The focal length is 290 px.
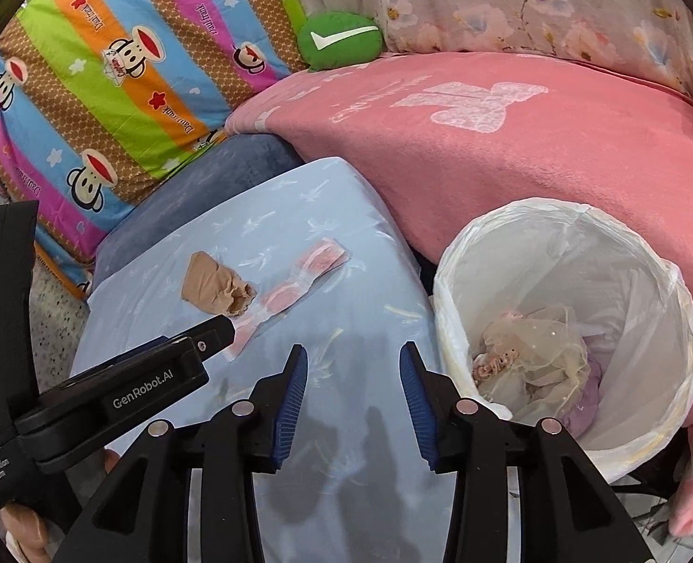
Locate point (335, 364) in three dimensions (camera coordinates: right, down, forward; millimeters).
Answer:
(-9, 66, 223)

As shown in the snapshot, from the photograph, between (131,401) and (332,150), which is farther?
(332,150)

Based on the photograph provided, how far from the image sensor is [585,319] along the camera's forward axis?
27.1cm

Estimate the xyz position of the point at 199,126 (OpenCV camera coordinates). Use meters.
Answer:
(-0.547, -0.574, 0.869)

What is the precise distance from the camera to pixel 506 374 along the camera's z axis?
298mm

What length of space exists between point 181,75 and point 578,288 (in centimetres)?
120.0

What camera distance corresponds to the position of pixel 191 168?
2.868 feet

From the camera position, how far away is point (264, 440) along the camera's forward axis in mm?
68

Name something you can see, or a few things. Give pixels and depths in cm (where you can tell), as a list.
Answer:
- white bag (666,306)
- green pillow (342,38): 86.3 cm
- tan sock (215,287): 32.0 cm
- pink blanket (492,132): 29.7 cm
- striped monkey-print cushion (93,85)
- pink-and-white wrapper strip (300,282): 28.4 cm

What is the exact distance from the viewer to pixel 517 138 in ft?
0.91

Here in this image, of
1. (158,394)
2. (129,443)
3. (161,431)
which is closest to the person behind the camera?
(161,431)

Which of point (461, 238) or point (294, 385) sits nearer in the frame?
point (294, 385)

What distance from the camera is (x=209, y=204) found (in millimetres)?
685

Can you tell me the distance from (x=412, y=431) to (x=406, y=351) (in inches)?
3.62

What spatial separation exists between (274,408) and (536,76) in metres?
0.71

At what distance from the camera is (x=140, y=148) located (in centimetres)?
74.0

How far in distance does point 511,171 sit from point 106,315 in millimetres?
717

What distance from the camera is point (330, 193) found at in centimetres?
38.8
